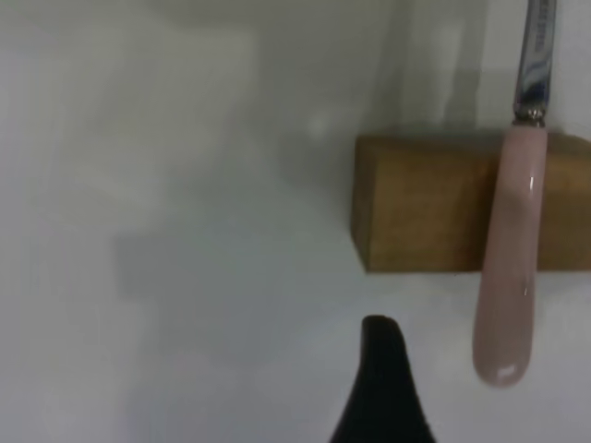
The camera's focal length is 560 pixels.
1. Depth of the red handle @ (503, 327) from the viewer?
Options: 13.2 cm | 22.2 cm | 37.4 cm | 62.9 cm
13.2 cm
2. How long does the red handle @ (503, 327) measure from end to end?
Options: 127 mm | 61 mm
61 mm
